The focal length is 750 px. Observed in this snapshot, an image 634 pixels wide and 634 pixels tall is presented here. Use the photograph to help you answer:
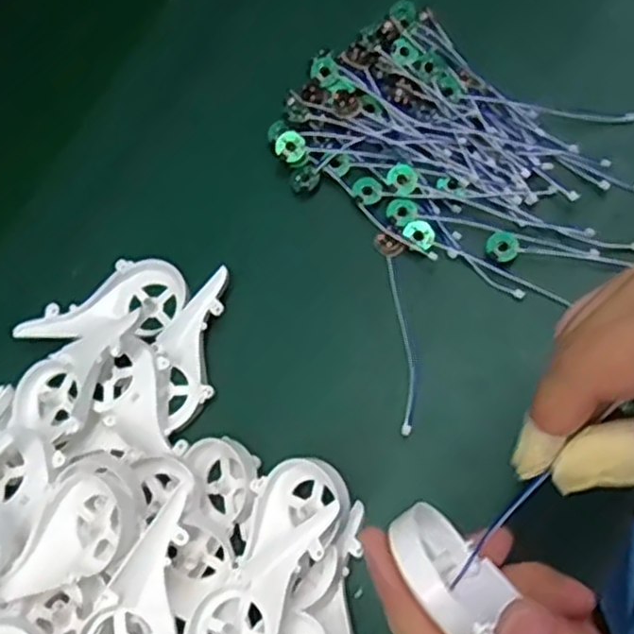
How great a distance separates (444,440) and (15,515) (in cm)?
21.6

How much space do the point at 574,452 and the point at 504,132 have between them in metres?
0.232

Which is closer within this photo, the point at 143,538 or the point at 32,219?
the point at 143,538

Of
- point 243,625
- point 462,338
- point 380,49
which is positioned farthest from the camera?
point 380,49

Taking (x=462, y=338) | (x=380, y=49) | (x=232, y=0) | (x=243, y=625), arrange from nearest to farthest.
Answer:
(x=243, y=625) → (x=462, y=338) → (x=380, y=49) → (x=232, y=0)

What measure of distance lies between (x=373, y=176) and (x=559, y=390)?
0.220 meters

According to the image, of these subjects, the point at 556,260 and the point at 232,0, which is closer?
the point at 556,260

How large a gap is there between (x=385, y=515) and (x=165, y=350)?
149mm

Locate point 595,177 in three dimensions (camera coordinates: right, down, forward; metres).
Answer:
(0.159, -0.080, 0.418)

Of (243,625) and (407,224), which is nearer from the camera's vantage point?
(243,625)

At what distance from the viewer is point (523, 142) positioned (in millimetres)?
428

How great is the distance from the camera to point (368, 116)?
43.5cm

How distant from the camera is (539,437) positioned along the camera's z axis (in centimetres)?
25.9

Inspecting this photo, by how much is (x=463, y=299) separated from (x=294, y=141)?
135mm

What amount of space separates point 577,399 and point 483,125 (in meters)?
0.227

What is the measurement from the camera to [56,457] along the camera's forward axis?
386mm

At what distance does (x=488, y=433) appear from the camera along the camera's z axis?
39.3 centimetres

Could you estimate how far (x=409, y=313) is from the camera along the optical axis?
416mm

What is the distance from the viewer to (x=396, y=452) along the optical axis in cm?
39.4

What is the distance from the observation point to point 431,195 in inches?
16.73

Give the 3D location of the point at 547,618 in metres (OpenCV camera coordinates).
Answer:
(0.075, 0.097, 0.246)

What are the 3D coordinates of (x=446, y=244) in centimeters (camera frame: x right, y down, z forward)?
(7.4, -4.2, 41.9)

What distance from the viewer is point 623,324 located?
0.239 m
